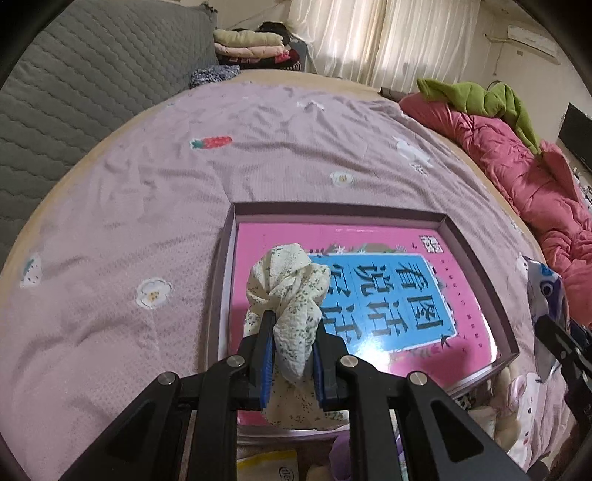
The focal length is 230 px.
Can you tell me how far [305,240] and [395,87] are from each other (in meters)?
2.87

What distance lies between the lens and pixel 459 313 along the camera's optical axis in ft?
0.67

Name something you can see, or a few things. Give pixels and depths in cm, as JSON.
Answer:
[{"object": "bunched floral cloth", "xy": [289, 292], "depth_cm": 11.5}, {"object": "shallow box", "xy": [230, 236], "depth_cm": 22.4}, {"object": "lilac bedspread", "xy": [147, 206], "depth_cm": 24.8}]

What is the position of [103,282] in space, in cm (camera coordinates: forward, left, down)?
(17.4, 19.8, 2.5)

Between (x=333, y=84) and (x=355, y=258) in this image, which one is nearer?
(x=355, y=258)

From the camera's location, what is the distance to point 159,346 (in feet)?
0.53

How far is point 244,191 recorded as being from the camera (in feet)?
0.96

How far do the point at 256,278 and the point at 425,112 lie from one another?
1031 millimetres

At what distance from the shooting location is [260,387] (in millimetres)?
65

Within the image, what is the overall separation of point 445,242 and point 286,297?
28.4 centimetres

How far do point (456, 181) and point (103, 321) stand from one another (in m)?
0.67

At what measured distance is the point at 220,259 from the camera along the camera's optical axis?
0.19 meters

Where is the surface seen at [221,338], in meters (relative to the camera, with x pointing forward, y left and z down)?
(0.164, 0.056, 0.062)

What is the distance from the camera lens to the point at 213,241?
23.7cm

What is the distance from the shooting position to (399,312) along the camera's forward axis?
0.665 feet

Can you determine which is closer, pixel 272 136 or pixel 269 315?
pixel 269 315

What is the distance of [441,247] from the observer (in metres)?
0.27

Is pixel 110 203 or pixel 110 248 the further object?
pixel 110 203
